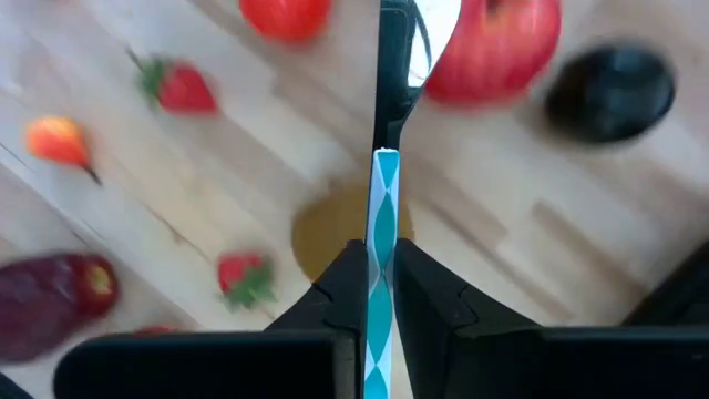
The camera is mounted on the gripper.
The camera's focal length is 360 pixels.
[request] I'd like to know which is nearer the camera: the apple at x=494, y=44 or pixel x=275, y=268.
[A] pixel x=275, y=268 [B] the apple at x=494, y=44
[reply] B
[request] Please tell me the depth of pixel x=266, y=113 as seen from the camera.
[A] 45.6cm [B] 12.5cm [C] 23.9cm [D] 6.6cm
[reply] C
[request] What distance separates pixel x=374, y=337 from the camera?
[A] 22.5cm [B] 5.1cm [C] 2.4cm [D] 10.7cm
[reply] D
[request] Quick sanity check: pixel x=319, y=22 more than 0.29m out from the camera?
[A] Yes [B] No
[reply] B
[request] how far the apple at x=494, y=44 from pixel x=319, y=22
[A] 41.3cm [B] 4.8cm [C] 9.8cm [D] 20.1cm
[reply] C
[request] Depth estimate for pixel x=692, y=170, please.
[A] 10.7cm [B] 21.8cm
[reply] B
